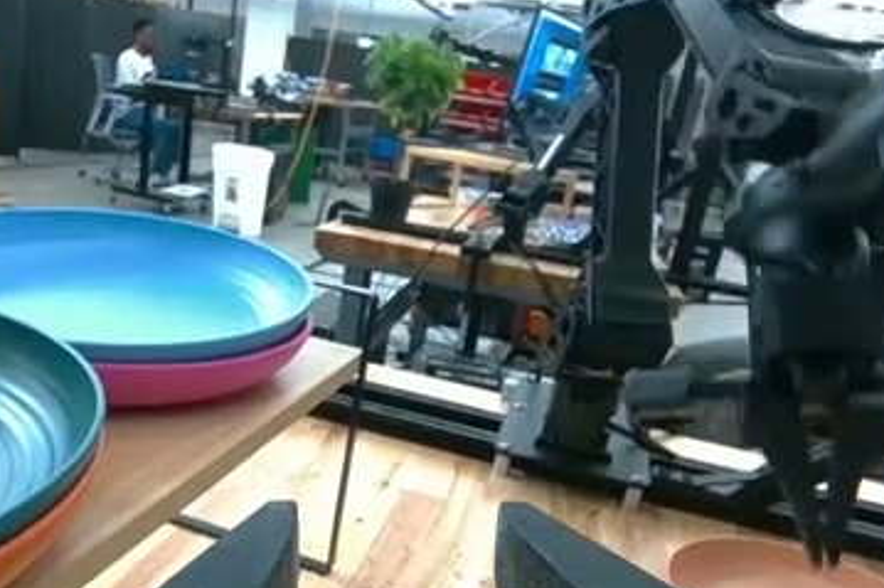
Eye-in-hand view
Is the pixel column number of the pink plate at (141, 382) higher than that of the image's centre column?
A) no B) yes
A)
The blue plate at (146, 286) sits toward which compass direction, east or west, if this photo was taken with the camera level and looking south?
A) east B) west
A)
